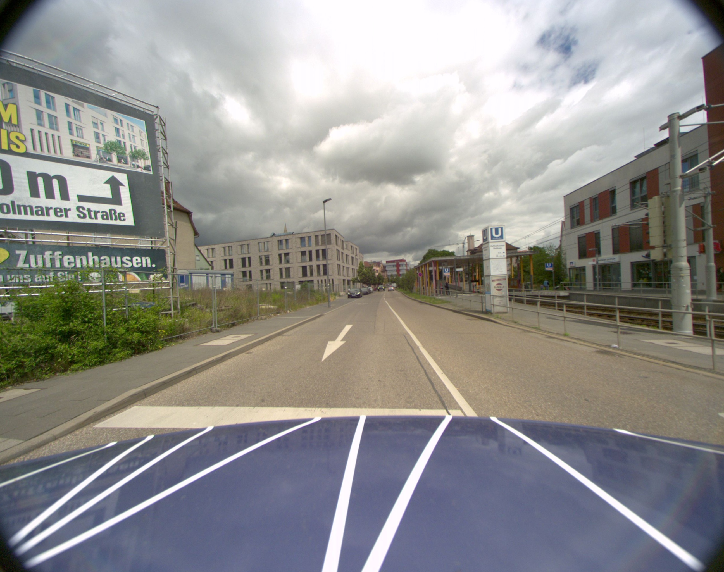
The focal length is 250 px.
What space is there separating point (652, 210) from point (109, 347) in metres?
14.1

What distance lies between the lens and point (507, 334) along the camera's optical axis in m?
8.46

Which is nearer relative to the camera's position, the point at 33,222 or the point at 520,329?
the point at 33,222

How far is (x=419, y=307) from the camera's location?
65.4 feet

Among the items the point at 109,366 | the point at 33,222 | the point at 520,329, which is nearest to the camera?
the point at 109,366

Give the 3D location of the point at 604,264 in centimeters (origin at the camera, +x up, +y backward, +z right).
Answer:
(271, -2778, 2631)

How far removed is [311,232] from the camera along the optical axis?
57572 mm

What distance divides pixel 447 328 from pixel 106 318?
9843mm

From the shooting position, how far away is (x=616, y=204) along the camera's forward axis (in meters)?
26.1

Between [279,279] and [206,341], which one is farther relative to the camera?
[279,279]

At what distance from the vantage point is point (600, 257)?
2834cm

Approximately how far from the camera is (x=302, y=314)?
15.5m

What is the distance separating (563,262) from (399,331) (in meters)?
53.5

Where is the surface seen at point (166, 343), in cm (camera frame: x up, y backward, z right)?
(-150, -698, -542)

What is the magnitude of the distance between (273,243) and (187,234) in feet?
106

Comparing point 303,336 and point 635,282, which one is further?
point 635,282

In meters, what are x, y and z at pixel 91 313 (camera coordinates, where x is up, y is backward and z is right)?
(-0.55, -5.60, -5.98)

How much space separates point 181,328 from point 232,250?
2500 inches

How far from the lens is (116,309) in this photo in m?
5.68

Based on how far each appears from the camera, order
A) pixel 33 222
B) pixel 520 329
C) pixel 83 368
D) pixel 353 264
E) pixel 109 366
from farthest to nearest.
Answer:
1. pixel 353 264
2. pixel 520 329
3. pixel 33 222
4. pixel 109 366
5. pixel 83 368

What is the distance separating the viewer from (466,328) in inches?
387

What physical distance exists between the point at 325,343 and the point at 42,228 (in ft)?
25.5

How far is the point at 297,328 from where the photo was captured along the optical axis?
33.3ft
